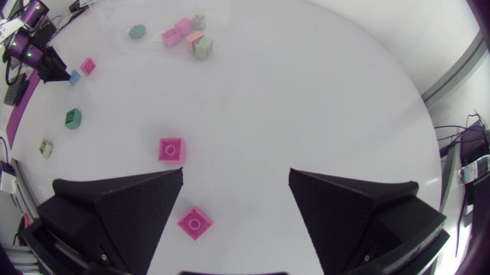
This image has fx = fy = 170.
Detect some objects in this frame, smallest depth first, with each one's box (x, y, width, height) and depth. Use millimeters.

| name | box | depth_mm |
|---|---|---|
| pink toy block | [178, 207, 35, 34] | 184 |
| pink toy block | [158, 138, 27, 25] | 219 |
| teal toy block | [194, 36, 20, 24] | 278 |
| pink toy block | [186, 31, 18, 22] | 282 |
| pink toy block | [162, 28, 19, 19] | 317 |
| teal toy block | [129, 24, 17, 16] | 343 |

